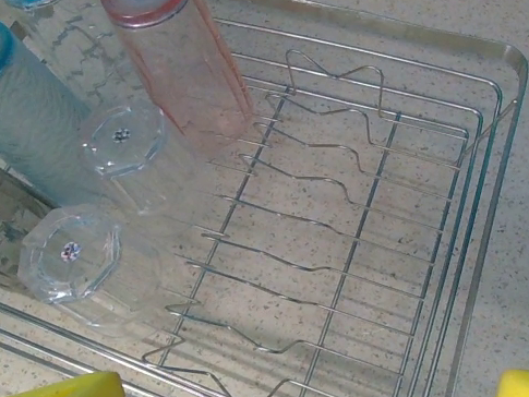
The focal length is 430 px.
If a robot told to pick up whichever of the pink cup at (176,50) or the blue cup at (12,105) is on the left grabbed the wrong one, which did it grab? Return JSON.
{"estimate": "the pink cup"}
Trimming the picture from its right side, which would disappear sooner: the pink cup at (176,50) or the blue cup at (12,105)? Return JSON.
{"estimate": "the pink cup"}
